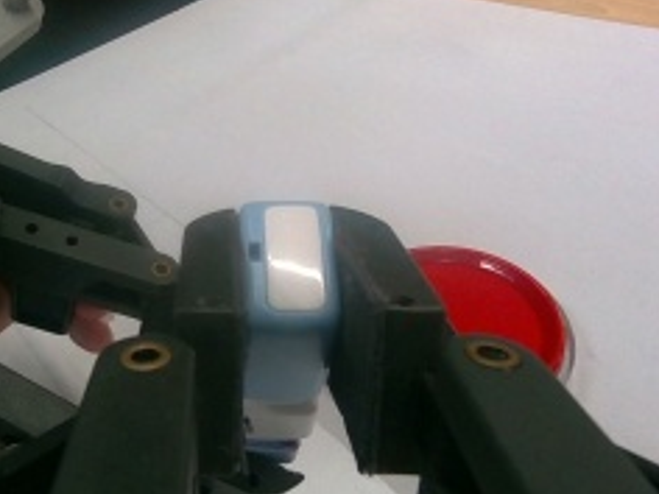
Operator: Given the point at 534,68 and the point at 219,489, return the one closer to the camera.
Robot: The point at 219,489.
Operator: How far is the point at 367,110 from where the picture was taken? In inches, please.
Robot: 14.3 inches.
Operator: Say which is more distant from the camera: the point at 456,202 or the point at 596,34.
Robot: The point at 596,34.
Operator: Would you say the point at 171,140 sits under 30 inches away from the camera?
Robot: Yes.
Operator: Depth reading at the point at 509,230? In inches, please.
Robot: 10.8 inches.
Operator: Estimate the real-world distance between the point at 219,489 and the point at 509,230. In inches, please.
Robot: 7.4 inches.
